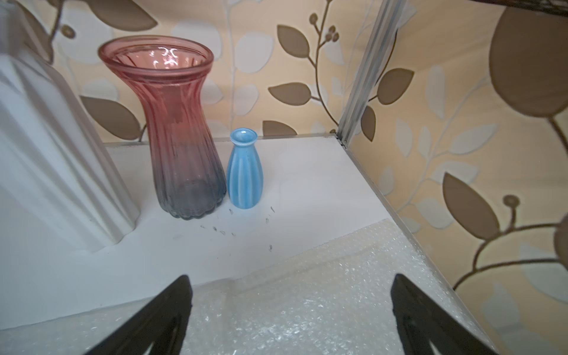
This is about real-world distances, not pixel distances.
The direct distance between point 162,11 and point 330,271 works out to 471 millimetres.
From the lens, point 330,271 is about 299 millimetres away.
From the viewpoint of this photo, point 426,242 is 372 millimetres away.
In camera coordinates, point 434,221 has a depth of 359 millimetres.
